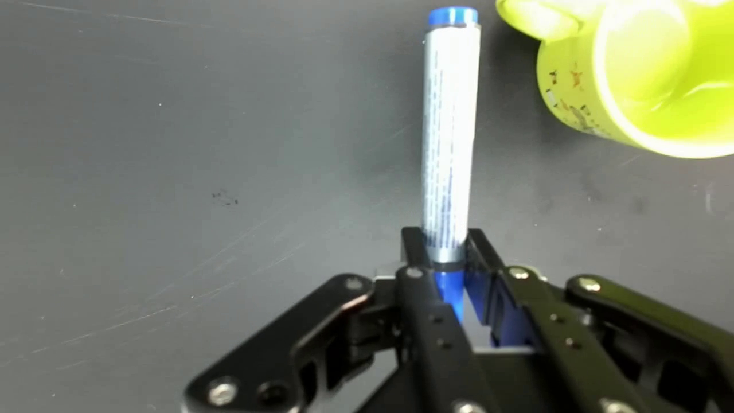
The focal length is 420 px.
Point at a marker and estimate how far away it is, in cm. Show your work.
Position in the image: (451, 137)
Edge pixels: (423, 161), (470, 163)
Size in pixels = sqrt((470 - 423)^2 + (163 - 161)^2) = 47 px
Real size ≈ 1.7 cm
Distance = focal length * real size / size in pixels = 420 * 1.7 / 47 = 15.2 cm
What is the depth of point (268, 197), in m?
0.300
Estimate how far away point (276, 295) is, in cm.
32.2
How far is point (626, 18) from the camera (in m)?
0.232
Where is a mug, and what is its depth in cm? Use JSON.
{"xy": [576, 86], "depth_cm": 18.7}
